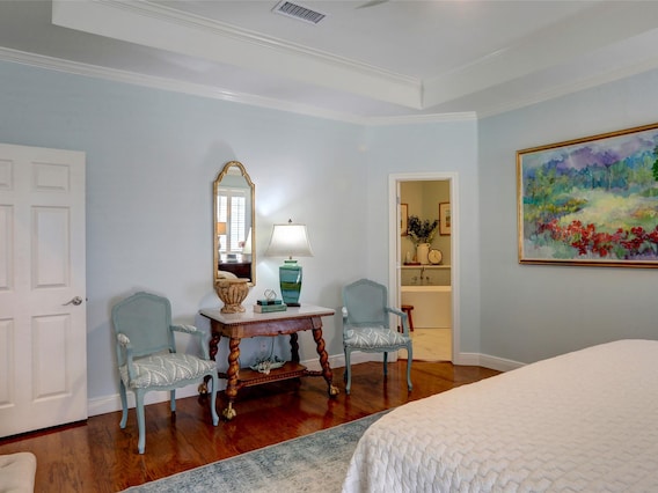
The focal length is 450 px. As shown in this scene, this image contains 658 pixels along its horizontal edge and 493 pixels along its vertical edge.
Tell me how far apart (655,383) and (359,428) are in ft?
5.83

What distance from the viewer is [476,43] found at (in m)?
3.51

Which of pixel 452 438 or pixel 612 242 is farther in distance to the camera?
pixel 612 242

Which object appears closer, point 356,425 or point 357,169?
point 356,425

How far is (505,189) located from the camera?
441 centimetres

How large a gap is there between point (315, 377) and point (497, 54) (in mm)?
3242

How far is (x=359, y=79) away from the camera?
13.1 feet

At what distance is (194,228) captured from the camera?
12.2 ft

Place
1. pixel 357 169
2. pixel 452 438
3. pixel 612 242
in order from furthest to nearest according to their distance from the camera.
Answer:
pixel 357 169 > pixel 612 242 > pixel 452 438

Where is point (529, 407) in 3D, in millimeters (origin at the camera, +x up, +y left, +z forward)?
(-532, -661, 1492)

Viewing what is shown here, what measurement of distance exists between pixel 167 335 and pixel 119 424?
673mm

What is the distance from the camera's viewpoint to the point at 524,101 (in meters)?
4.19

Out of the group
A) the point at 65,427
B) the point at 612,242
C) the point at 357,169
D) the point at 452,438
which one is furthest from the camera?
the point at 357,169

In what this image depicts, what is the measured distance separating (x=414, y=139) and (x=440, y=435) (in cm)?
385

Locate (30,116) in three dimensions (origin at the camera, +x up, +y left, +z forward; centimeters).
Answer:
(91, 208, 305)

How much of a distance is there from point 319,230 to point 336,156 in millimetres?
794

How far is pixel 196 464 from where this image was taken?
2.50 m

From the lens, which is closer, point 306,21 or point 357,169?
point 306,21

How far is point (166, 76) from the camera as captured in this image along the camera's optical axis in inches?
137

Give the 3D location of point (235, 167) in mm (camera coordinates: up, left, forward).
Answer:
(697, 820, 3892)

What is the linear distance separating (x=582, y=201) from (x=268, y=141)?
2.76m

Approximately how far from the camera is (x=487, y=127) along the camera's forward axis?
15.0 ft

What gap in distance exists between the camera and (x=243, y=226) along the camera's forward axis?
3.96 meters
